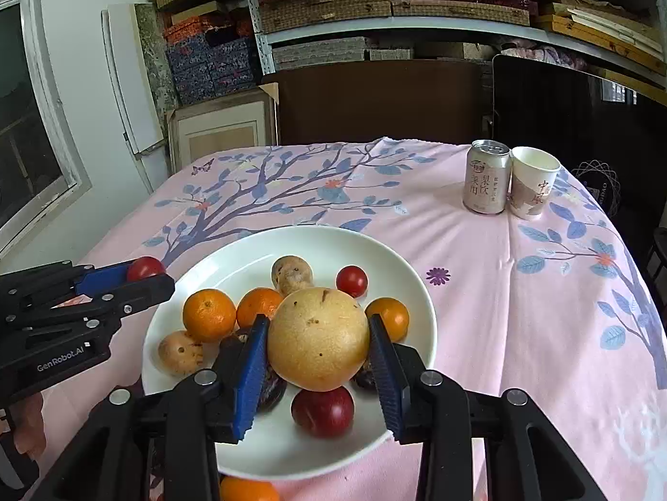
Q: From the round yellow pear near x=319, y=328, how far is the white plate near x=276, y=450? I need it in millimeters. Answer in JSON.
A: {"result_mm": 140}
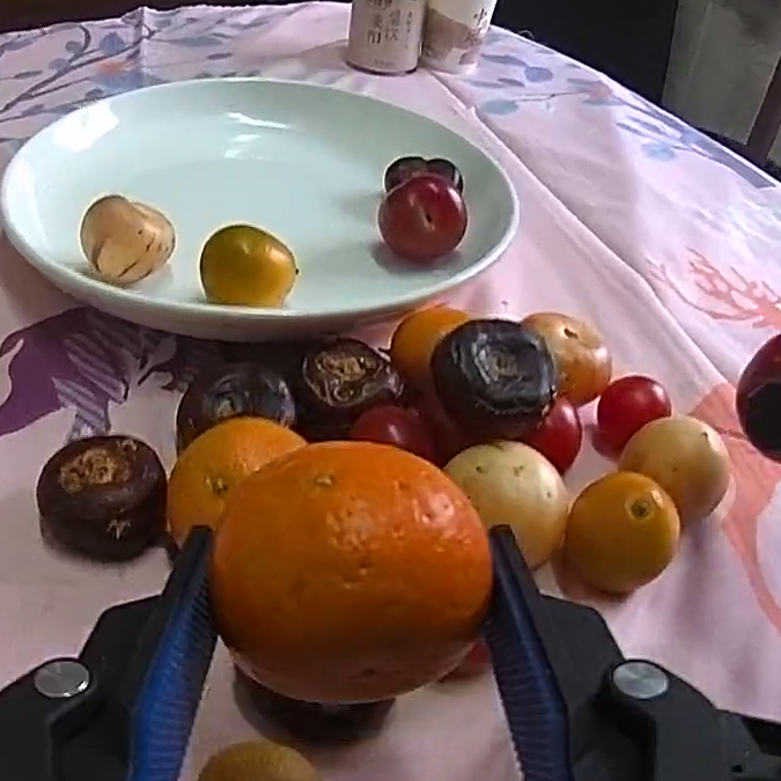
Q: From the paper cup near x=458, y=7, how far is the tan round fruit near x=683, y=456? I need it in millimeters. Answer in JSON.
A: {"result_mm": 494}
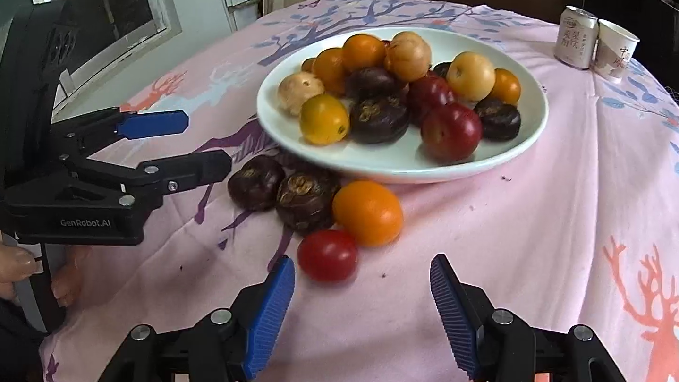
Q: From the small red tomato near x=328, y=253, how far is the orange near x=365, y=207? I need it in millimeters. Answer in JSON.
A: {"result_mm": 31}
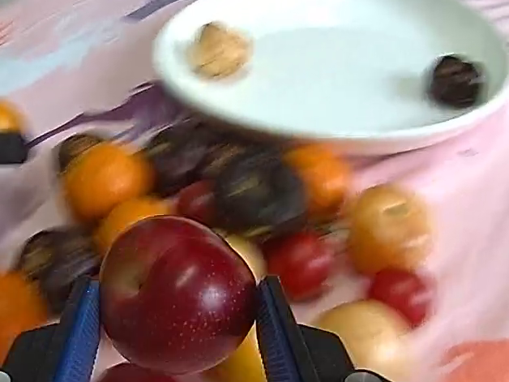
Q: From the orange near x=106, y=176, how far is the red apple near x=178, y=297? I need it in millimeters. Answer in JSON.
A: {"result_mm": 140}
